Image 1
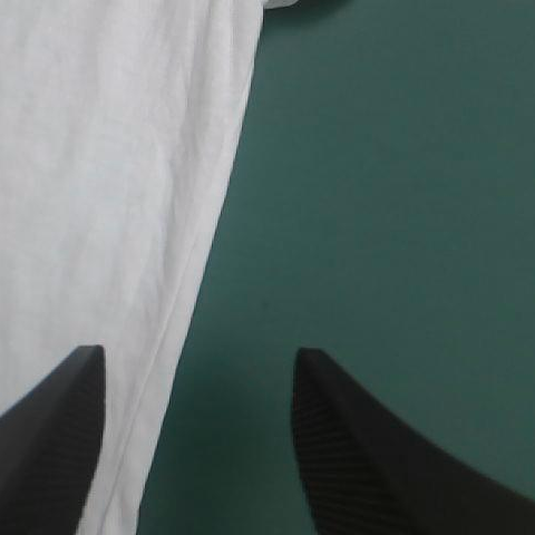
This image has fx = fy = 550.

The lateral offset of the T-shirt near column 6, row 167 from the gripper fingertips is 3.9 in left.
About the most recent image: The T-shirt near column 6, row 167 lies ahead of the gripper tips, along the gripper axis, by 7.0 in.
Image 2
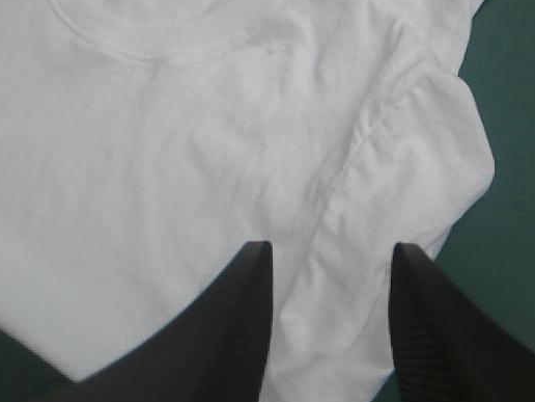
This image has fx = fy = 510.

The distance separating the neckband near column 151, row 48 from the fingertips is 9.2 in.
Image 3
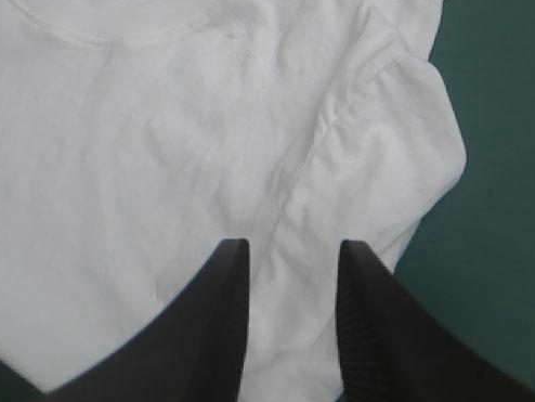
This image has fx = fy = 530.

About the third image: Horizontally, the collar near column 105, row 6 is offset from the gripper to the left.
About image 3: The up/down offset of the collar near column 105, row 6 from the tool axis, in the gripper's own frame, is 1.4 in up.
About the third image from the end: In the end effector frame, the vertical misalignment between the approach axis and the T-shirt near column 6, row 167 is 0.3 in up.
